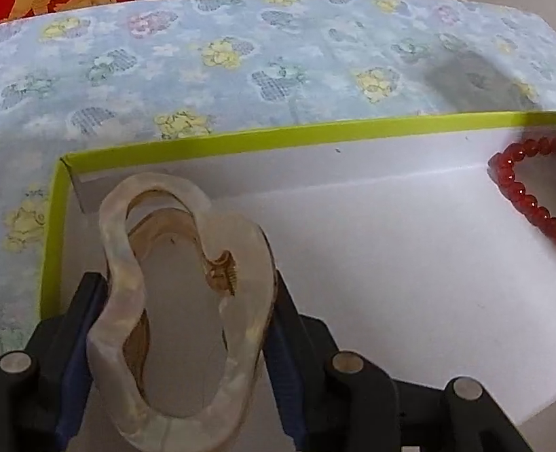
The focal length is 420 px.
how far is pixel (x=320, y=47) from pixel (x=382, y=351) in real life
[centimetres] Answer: 18.3 centimetres
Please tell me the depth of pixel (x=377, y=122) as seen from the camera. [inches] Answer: 6.4 inches
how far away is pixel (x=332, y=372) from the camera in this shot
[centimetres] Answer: 8.1 centimetres
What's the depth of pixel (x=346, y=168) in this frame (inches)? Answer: 6.8 inches
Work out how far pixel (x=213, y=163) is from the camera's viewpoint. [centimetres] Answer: 15.1 centimetres
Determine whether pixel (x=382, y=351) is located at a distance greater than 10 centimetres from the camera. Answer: Yes
